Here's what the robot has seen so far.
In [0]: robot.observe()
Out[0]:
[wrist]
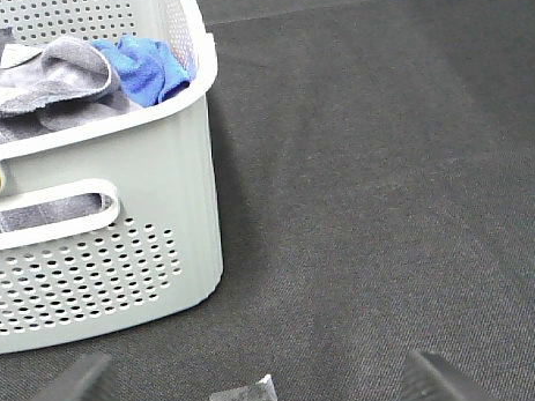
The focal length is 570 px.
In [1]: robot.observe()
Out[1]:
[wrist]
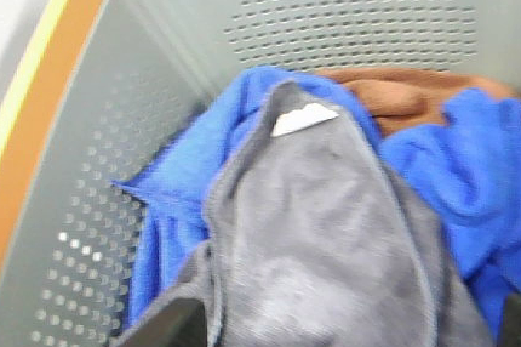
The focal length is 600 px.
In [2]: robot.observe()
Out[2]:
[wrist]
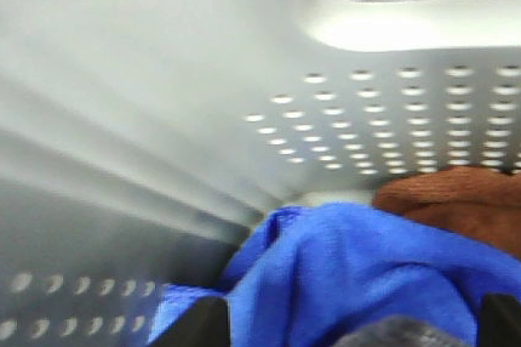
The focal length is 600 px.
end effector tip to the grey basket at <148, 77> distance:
7 centimetres
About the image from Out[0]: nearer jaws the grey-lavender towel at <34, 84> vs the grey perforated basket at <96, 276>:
the grey perforated basket
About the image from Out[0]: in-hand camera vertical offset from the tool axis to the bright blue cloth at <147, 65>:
up by 4 centimetres
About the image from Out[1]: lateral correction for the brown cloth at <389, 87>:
right
